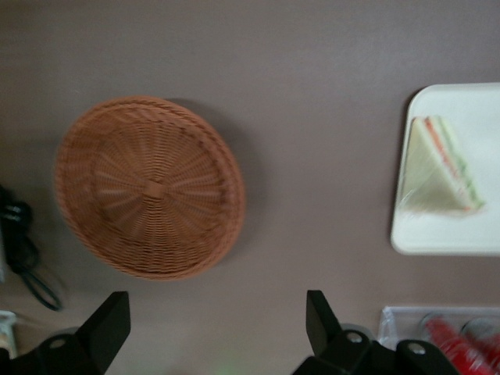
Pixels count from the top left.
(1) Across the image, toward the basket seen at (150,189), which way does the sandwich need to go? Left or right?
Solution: Left
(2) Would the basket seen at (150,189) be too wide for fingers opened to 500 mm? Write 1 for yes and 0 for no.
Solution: 0
